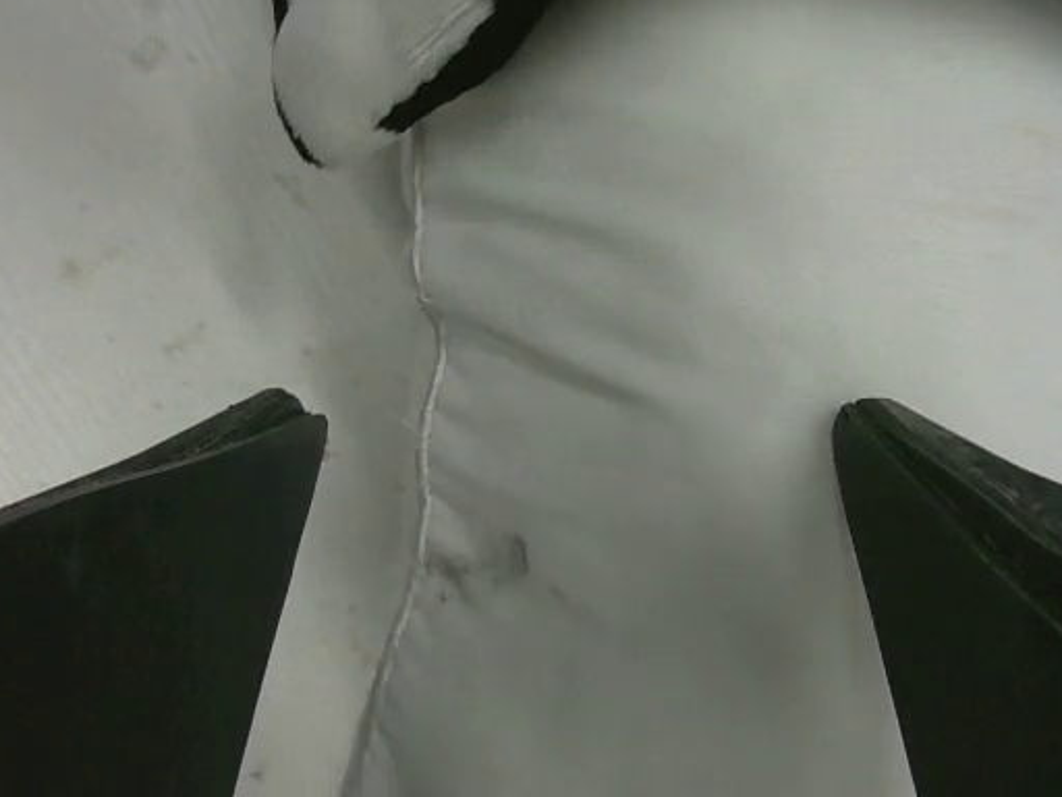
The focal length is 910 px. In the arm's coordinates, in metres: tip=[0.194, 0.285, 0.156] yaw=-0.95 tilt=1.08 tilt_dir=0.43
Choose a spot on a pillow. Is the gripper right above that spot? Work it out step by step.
Pillow: at (880, 216)
Where the gripper would land: (403, 428)
Gap right in the image ≈ 0.045 m
Gap up in the image ≈ 0.030 m
Image right, in the arm's axes = (cos(yaw), sin(yaw)) = (cos(-0.95), sin(-0.95)) = (0.582, -0.813)
Image up, in the arm's axes = (-sin(yaw), cos(yaw)) = (0.813, 0.582)
Move = gap right * image right + gap up * image up = 0.045 * (0.582, -0.813) + 0.030 * (0.813, 0.582) = (0.051, -0.019) m
Target = tip + move = (0.194, 0.285) + (0.051, -0.019) = (0.245, 0.266) m
Distance to move = sqrt(0.051^2 + (-0.019)^2) = 0.054 m
Lined up (within 0.02 m)? 0.054 >= 0.02, so no
